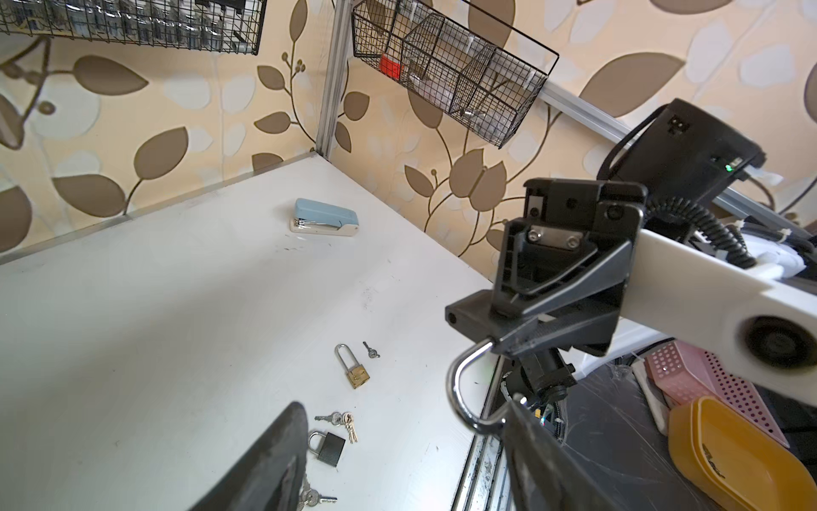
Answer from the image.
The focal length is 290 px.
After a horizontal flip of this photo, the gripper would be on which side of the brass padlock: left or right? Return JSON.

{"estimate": "left"}

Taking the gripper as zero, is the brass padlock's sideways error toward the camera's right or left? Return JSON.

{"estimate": "left"}

